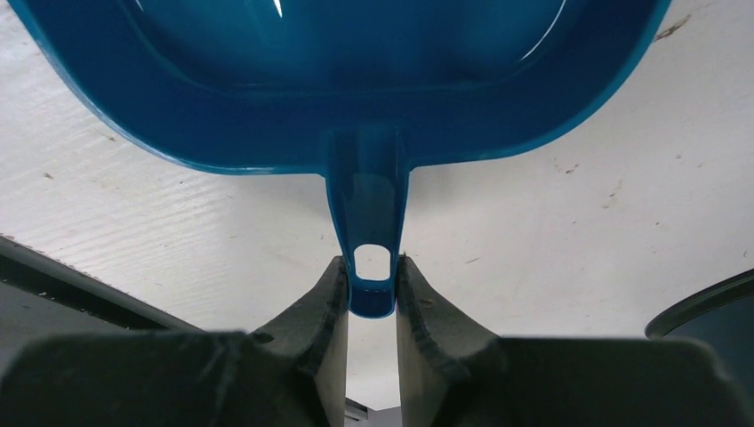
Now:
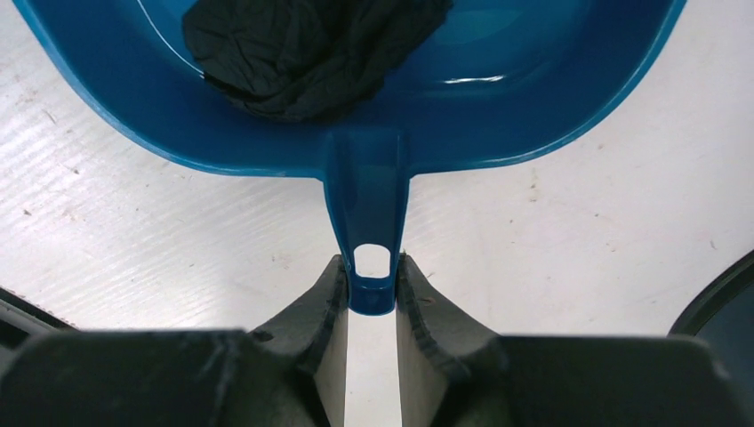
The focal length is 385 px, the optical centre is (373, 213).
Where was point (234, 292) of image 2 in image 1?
[272, 261]
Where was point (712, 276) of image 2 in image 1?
[726, 277]
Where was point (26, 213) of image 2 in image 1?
[48, 176]
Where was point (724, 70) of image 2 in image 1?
out of view
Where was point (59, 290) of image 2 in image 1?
[82, 248]
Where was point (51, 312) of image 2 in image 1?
[72, 265]
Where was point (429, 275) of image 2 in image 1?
[471, 259]
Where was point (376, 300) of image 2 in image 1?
moved
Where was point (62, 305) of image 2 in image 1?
[85, 260]
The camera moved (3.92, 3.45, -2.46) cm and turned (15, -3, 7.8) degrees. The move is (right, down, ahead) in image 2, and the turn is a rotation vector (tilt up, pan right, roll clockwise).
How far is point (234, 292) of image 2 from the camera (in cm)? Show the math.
Match in image 1: (272, 261)
Lens distortion: small
With the camera's turn undone = (272, 261) rotated by (-15, 3, -7.8) degrees = (302, 381)
Parallax in y = 381 - 292 = 89 px
Pixels from centre = 381 - 213 = 168 px
Depth = (focal length * move down - pixels from centre * move ahead) / parallax = (385 * 3.45 - 168 * (-2.46)) / 89 = (1328.25 - (-413.28)) / 89 = 1741.53 / 89 = 19.6 cm
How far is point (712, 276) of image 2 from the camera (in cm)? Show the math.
Match in image 1: (726, 277)
Lens distortion: too large to triangulate
Estimated depth: about 27.6 cm
